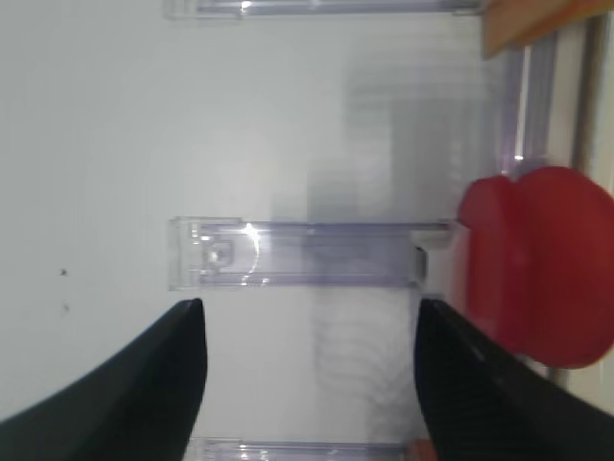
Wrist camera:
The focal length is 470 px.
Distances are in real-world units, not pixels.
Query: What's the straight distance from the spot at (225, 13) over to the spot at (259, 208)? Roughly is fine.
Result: Roughly 4 inches.
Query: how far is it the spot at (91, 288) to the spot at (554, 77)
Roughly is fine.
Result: Roughly 10 inches.
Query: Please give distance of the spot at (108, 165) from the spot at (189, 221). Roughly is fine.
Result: Roughly 2 inches.
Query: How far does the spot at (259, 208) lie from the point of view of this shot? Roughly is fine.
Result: Roughly 10 inches.
